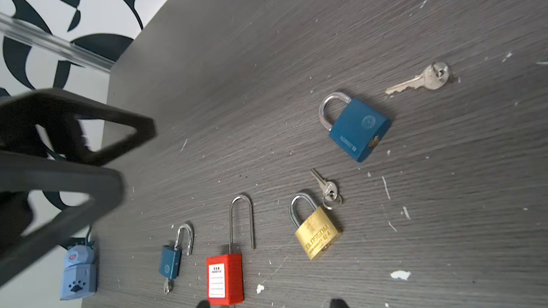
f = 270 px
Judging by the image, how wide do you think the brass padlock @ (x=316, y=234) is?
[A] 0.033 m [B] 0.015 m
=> [A]
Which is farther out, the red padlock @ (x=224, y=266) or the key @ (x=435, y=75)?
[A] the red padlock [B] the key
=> [A]
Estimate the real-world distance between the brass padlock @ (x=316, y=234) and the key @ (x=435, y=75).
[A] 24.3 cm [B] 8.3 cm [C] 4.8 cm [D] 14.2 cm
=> [D]
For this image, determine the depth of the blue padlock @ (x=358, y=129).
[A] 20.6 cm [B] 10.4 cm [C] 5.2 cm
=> [A]
